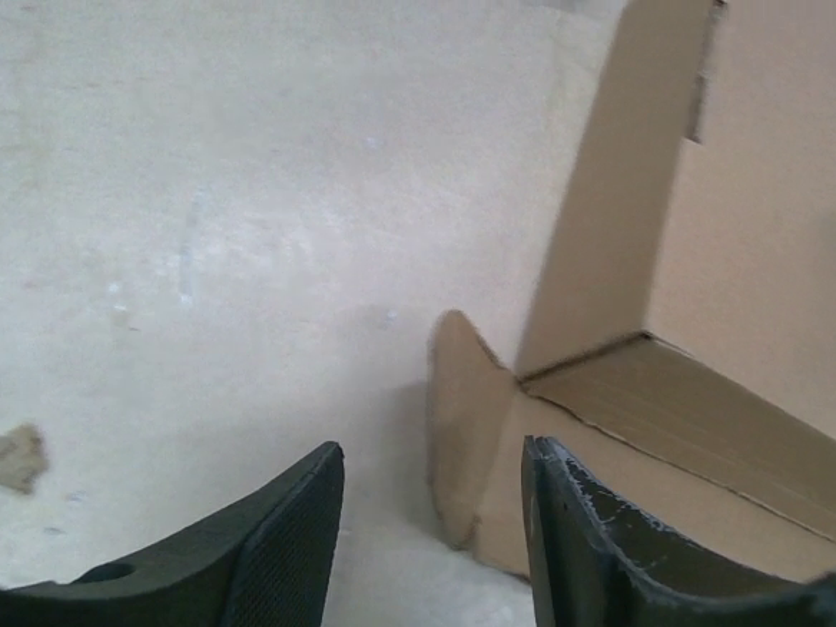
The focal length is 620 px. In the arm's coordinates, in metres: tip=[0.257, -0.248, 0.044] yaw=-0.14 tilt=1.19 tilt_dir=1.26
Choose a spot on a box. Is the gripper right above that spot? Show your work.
Box: at (795, 352)
Spot straight below the gripper: (398, 462)
Error right in the image ~ 0.091 m
Error up in the image ~ 0.027 m
Image right, in the arm's axes = (cos(yaw), sin(yaw)) = (cos(-0.14), sin(-0.14)) = (0.990, -0.140)
Image up, in the arm's axes = (-sin(yaw), cos(yaw)) = (0.140, 0.990)
Move = error right * image right + error up * image up = 0.091 * (0.990, -0.140) + 0.027 * (0.140, 0.990) = (0.094, 0.014) m
Goal = tip + move = (0.257, -0.248) + (0.094, 0.014) = (0.351, -0.234) m
Length of the move = sqrt(0.094**2 + 0.014**2) = 0.095 m
Lined up (within 0.02 m)? 0.095 >= 0.02, so no
